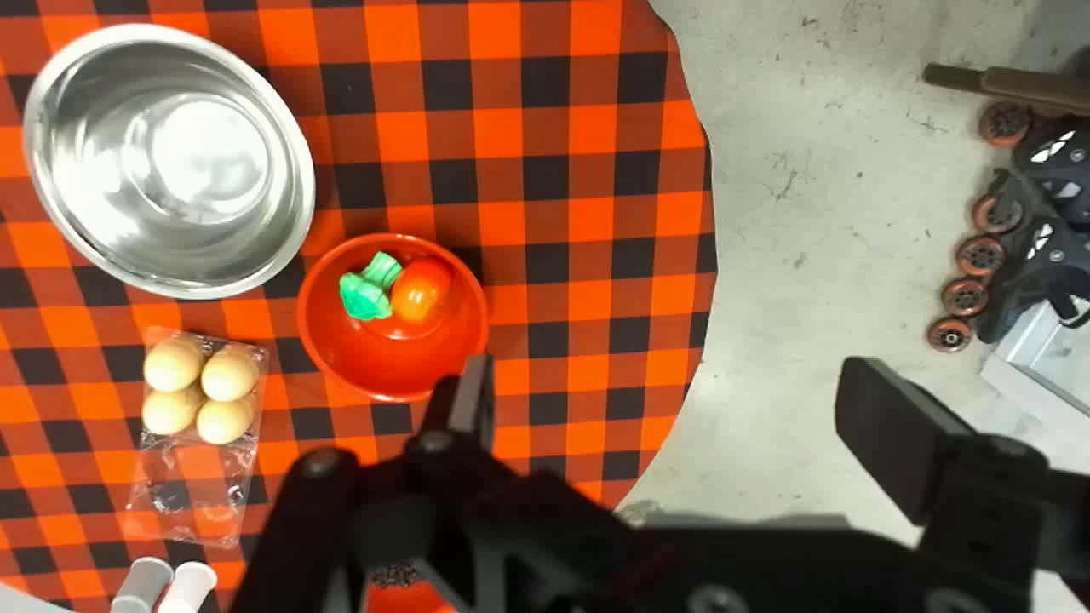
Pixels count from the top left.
Claim one says the silver bowl at column 172, row 164 is the smaller object; claim two says the red toy tomato at column 421, row 286 is the smaller object. Which is wrong, claim one or claim two? Answer in JSON.
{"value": "claim one"}
If you could just squeeze the red toy tomato at column 421, row 286 through an opening, would the silver bowl at column 172, row 164 make it through that same opening? Answer in JSON.
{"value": "no"}
